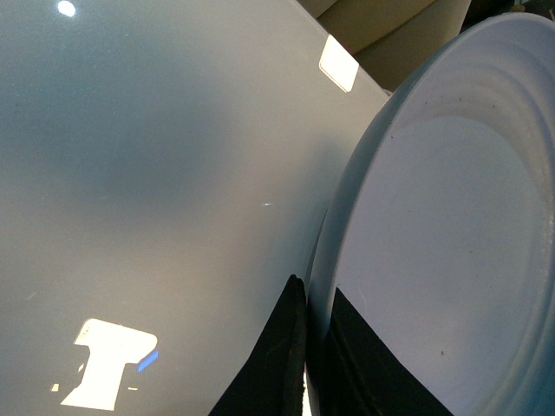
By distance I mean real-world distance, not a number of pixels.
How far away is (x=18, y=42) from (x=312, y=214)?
367mm

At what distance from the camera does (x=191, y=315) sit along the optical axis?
0.371 m

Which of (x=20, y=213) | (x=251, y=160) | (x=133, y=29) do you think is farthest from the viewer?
(x=251, y=160)

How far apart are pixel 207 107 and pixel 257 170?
0.096 meters

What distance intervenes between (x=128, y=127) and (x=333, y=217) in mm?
324

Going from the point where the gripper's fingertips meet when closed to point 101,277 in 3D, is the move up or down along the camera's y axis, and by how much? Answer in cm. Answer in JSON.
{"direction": "down", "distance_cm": 3.9}

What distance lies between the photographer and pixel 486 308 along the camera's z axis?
0.168 m

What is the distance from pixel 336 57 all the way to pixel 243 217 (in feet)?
1.040

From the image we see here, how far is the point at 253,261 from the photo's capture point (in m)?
0.424

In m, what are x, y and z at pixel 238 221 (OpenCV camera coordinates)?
(-0.046, 0.010, 0.417)

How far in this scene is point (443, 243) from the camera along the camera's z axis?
144 mm

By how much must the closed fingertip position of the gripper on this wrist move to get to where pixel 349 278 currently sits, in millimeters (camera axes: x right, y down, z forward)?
(15, 1, 15)

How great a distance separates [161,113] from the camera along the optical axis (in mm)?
373

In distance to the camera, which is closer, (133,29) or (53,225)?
(53,225)

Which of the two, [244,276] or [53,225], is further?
[244,276]

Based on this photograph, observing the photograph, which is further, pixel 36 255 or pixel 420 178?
pixel 36 255

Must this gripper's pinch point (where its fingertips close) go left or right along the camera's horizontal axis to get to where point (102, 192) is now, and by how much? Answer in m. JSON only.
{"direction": "left", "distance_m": 0.176}

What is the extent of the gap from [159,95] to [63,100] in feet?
0.306

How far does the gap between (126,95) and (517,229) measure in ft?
1.160

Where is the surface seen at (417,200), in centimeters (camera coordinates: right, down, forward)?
(5.4, -0.5, 13.2)

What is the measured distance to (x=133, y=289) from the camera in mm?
338

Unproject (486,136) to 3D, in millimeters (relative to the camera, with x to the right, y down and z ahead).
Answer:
(94, -34, 153)

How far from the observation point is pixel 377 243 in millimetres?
122

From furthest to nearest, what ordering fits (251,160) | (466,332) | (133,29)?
(251,160), (133,29), (466,332)

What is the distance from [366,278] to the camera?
0.122 meters

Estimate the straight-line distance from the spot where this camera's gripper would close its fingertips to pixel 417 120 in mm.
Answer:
74

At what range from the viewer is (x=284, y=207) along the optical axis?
0.460 meters
